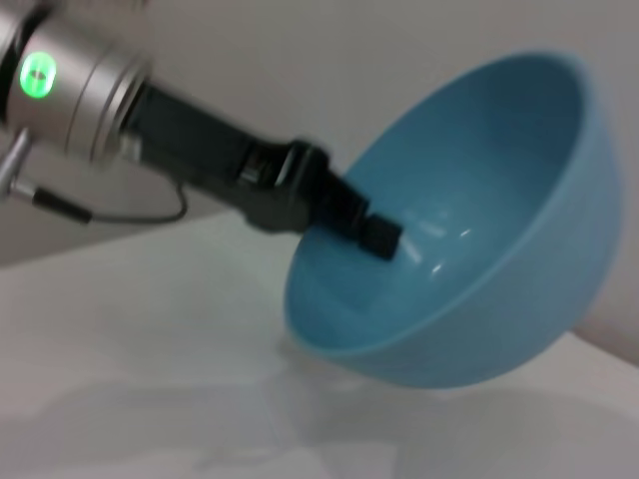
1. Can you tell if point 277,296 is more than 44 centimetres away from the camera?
Yes.
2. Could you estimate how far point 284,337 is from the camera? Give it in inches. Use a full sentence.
Point 284,337 has a depth from the camera of 19.1 inches.
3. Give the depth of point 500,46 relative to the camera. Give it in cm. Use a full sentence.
The depth of point 500,46 is 46.1 centimetres.
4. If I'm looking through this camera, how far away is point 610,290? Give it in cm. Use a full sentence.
Measured from the camera, point 610,290 is 44.7 centimetres away.
